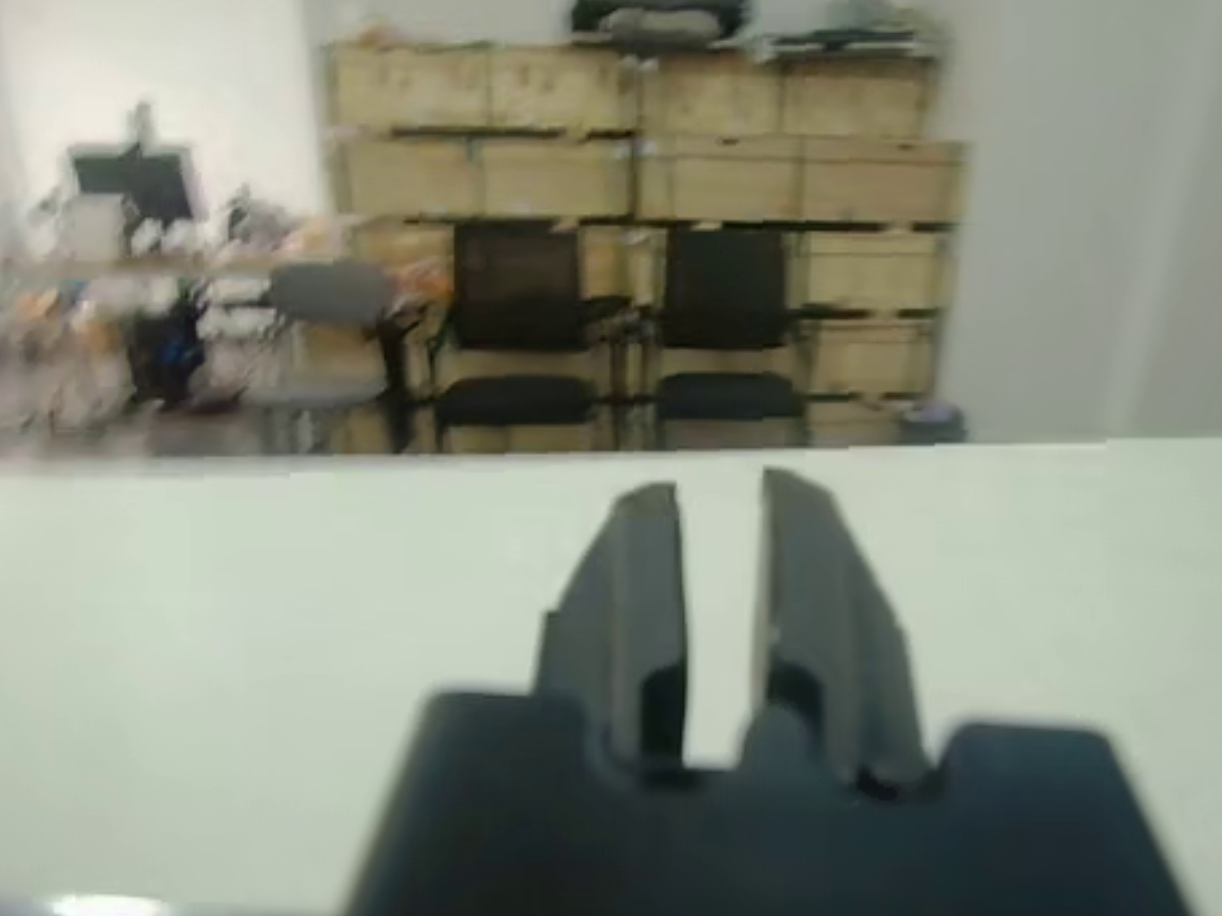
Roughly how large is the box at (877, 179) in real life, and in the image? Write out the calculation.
Real size ≈ 48.0 cm
Opposite edges: (804, 179), (960, 179)
Size in pixels = 960 - 804 = 156 px
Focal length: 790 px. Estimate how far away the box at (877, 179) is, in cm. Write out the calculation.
Depth = focal length * real size / size in pixels = 790 * 48.0 / 156 = 243.1 cm
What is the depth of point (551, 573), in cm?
46.2
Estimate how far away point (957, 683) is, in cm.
35.0
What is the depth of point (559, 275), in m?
2.311
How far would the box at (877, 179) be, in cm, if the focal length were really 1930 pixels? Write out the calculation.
Depth = focal length * real size / size in pixels = 1930 * 48.0 / 156 = 593.8 cm
